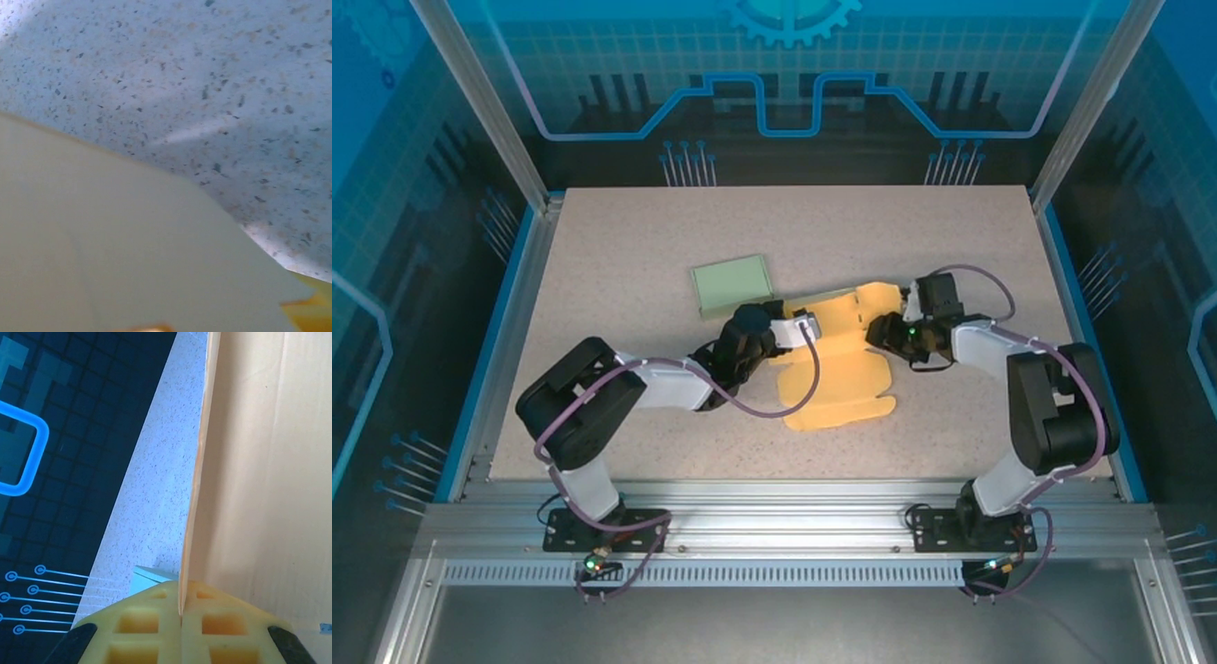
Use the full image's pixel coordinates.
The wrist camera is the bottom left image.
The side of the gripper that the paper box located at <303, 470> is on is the right.
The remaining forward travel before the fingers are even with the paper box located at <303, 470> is 6.1 centimetres.
